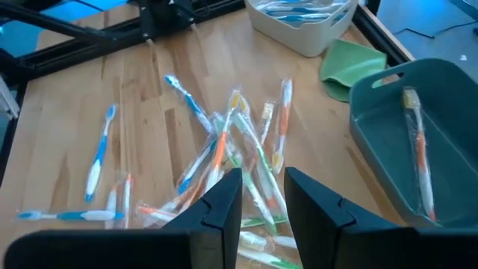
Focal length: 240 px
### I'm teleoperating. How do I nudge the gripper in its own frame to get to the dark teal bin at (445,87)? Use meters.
The fingertips will meet the dark teal bin after a gripper-frame move of 0.258 m to the right, 0.002 m up and 0.226 m forward.

